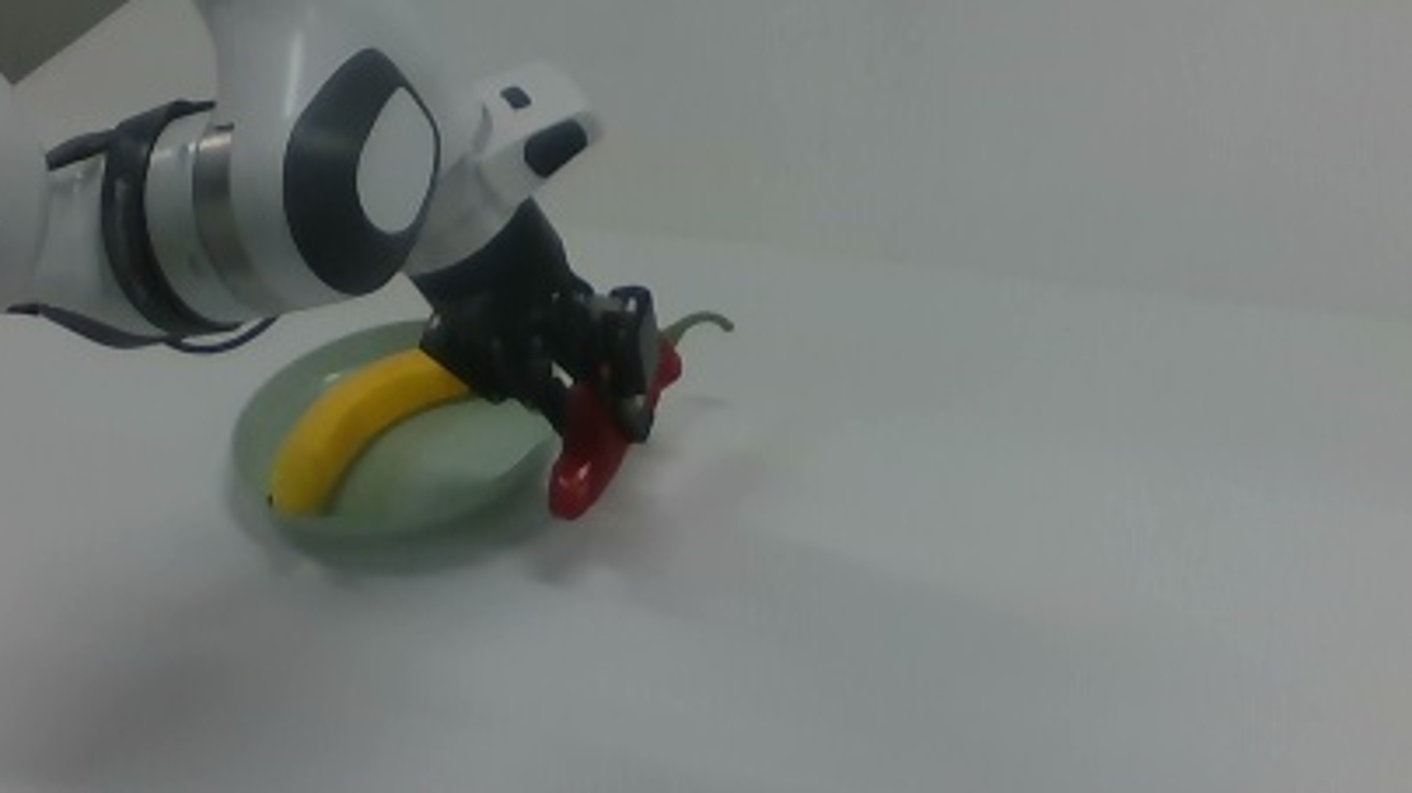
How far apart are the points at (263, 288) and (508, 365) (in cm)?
23.1
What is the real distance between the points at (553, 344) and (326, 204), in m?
0.23
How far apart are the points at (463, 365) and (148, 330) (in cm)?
22.6
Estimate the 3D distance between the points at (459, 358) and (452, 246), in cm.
13.4
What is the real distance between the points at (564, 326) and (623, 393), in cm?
5.7
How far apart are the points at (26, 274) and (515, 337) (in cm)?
40.0
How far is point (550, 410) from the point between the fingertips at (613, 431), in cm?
3.9
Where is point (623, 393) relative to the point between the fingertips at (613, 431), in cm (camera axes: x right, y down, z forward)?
0.5, -2.3, -5.0
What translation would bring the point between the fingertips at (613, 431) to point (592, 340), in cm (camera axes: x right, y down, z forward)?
-1.1, -5.0, -5.0
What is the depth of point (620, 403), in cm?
112.7
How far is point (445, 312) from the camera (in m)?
1.06
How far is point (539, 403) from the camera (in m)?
1.15
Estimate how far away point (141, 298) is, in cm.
93.2
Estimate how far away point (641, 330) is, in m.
1.08
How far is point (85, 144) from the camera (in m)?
0.96
